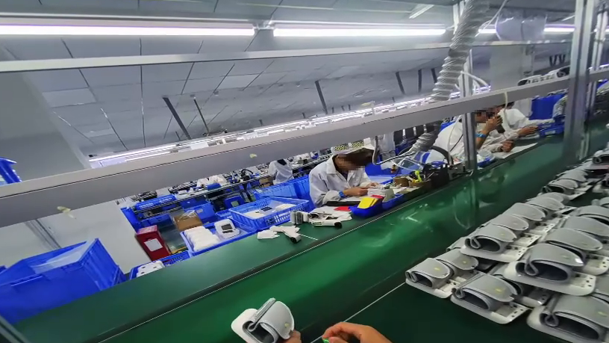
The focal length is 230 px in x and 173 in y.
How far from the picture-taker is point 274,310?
328 millimetres

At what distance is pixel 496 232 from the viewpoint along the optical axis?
52.3 cm

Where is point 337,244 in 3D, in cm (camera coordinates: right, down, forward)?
(15.9, 46.5, 109.4)

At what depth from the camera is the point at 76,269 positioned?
908mm

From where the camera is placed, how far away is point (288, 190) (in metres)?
3.388

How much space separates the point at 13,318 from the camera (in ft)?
2.592

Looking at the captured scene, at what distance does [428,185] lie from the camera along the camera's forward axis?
4.668 ft

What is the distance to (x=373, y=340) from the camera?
0.953ft

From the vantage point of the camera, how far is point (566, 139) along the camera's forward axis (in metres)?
1.283

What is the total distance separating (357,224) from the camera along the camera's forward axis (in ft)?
3.349

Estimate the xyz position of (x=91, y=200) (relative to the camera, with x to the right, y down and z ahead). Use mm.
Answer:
(-258, 44, 249)

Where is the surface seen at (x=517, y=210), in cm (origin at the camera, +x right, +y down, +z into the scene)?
(51.0, 13.7, 63.8)
